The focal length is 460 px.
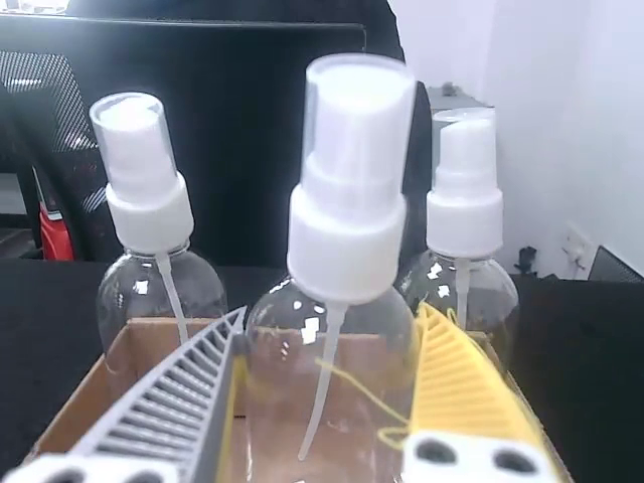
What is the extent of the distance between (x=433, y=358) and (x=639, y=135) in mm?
1195

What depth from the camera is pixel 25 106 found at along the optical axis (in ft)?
1.76

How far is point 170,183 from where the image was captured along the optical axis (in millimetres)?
133

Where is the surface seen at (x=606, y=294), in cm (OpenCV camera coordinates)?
(22.0, 4.4, 34.2)

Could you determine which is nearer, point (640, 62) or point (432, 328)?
point (432, 328)

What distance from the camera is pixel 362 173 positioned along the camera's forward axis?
0.269ft

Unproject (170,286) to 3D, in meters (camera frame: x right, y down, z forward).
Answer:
(-0.044, 0.016, 0.144)

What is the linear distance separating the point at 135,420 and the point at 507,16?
1.60m

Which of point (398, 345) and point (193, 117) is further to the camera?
point (193, 117)

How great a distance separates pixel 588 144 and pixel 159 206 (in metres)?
1.33

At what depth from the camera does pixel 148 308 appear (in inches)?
5.78

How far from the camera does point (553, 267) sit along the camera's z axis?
1404 millimetres

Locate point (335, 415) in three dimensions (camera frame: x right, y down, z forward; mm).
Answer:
(6, 42, 106)

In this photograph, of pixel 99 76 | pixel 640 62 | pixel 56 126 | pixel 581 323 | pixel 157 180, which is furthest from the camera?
pixel 640 62

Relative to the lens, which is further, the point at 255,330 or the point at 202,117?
the point at 202,117

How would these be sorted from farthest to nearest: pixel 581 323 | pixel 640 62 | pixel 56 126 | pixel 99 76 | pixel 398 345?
1. pixel 640 62
2. pixel 56 126
3. pixel 99 76
4. pixel 581 323
5. pixel 398 345

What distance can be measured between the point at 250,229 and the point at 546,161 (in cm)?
119.4

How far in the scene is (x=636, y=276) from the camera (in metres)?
1.06

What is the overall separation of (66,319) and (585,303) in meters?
0.36

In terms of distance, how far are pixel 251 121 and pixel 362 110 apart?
0.37m

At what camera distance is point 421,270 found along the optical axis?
0.15 m

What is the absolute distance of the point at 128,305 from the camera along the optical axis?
14.8 cm

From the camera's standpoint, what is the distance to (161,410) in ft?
0.28
